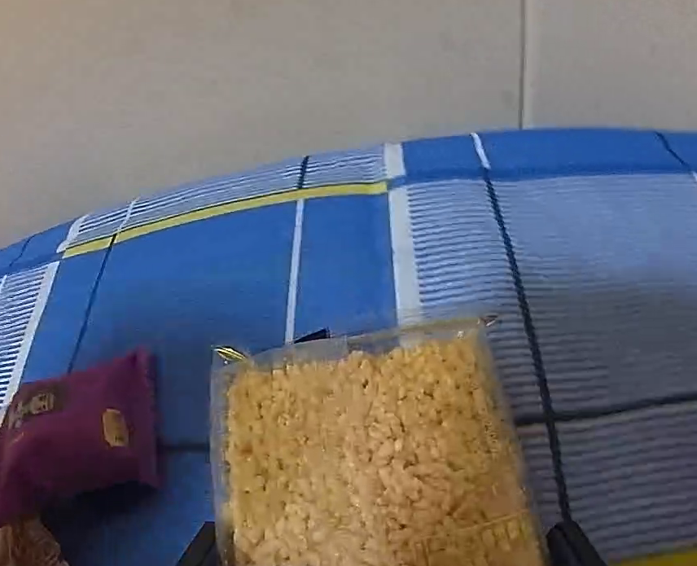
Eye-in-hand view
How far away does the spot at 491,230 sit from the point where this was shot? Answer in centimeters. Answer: About 18.0 centimeters from the camera.
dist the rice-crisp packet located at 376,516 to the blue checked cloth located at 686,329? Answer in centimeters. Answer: It's about 11.9 centimeters.
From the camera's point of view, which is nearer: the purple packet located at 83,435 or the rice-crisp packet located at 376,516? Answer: It's the rice-crisp packet.
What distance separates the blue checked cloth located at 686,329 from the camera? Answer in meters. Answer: Around 0.138 meters.
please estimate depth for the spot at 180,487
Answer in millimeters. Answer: It's roughly 137 millimeters from the lens.
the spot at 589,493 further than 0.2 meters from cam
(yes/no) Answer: no
